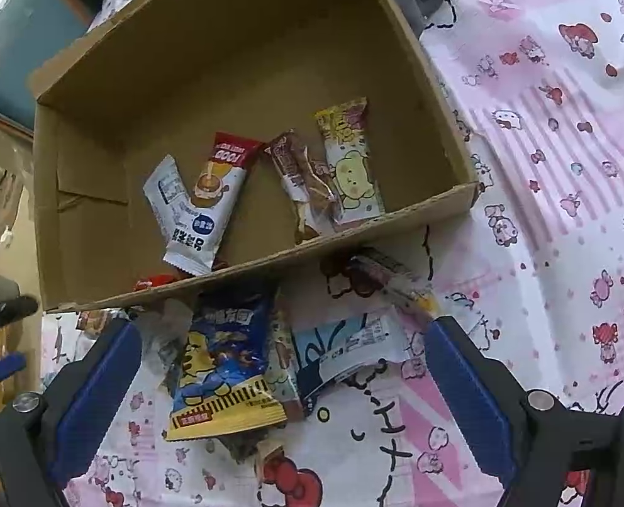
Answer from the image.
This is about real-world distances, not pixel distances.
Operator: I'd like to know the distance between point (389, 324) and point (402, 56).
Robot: They're about 170 mm apart.
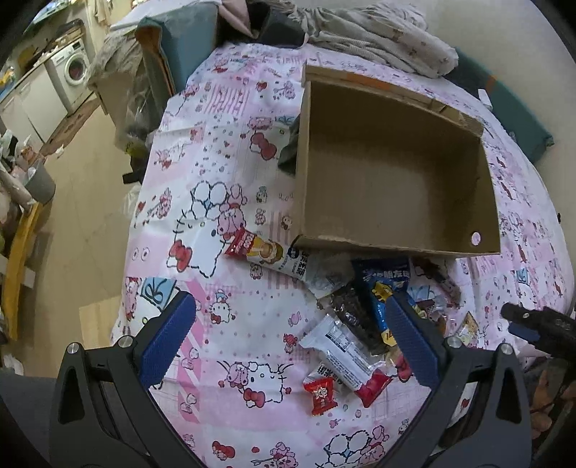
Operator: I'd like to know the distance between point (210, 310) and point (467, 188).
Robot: They're about 405 mm apart.
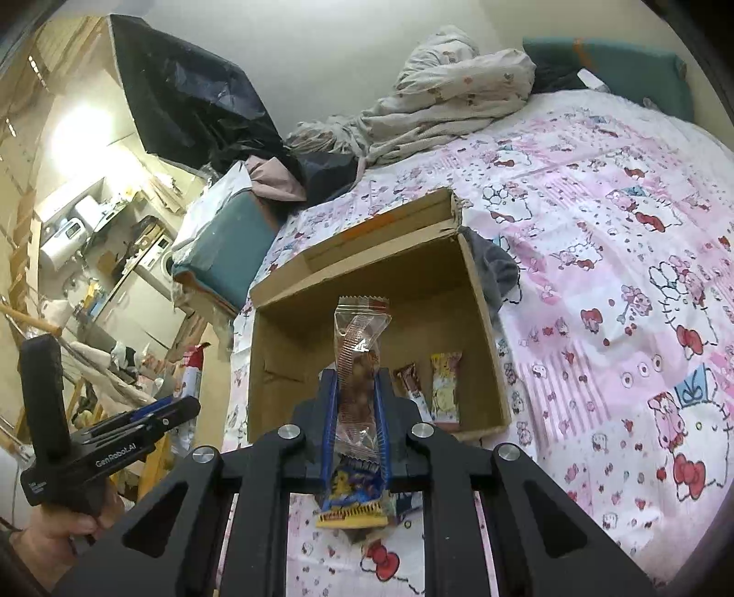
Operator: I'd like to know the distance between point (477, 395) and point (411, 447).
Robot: They're about 235 mm apart.
